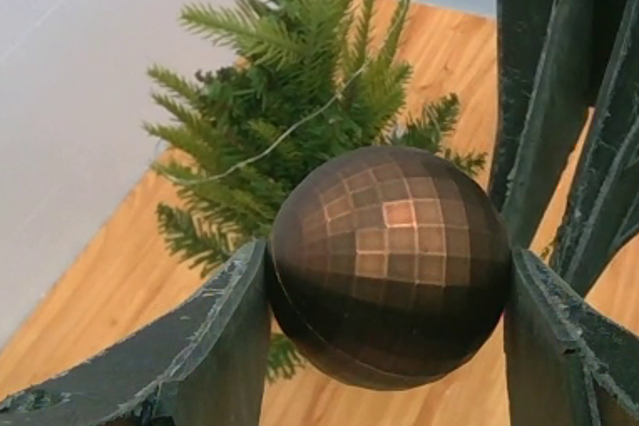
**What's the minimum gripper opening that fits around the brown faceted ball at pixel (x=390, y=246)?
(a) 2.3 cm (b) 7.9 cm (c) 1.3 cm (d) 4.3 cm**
d

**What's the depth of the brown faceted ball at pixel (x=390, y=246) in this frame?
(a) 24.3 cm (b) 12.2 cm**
b

